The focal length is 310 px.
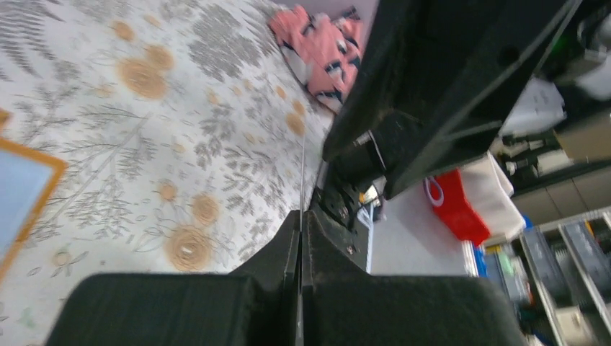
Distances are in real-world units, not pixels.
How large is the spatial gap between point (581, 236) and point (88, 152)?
4480 mm

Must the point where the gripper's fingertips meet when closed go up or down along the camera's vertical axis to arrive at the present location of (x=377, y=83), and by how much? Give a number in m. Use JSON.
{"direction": "up", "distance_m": 0.069}

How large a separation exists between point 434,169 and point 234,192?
21.7 centimetres

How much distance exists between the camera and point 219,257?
0.28 m

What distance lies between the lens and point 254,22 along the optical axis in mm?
508

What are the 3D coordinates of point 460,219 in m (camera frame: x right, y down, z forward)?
(0.372, 0.105, 0.750)

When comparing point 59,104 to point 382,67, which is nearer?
point 382,67

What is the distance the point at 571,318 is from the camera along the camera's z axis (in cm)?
304.5

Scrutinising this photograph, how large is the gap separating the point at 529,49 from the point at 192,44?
355mm

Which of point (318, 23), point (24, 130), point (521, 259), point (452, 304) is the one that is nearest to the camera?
point (452, 304)

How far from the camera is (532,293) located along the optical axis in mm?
3308

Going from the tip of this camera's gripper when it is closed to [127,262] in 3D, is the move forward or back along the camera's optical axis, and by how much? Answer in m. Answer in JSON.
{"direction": "forward", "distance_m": 0.075}

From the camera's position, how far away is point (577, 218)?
11.326ft

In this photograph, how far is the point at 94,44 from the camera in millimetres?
278

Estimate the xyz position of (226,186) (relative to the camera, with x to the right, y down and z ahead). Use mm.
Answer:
(-84, 11, 321)

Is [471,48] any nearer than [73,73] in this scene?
Yes

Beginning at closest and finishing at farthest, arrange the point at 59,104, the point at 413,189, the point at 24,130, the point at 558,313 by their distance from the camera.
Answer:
1. the point at 24,130
2. the point at 59,104
3. the point at 413,189
4. the point at 558,313

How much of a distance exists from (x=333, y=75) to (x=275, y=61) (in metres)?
0.10

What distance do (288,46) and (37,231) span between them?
0.44 meters

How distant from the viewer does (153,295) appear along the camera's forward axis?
0.03m

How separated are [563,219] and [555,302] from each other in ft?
3.27

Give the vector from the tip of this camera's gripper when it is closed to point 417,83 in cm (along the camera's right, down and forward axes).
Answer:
(6.2, -6.8, 1.7)

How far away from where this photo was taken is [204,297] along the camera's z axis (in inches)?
1.25

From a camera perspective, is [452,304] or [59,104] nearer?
[452,304]

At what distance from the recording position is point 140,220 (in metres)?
0.24

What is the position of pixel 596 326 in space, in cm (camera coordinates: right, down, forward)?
(274.4, 142.4, 292.4)

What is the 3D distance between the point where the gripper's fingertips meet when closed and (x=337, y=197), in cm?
30.0
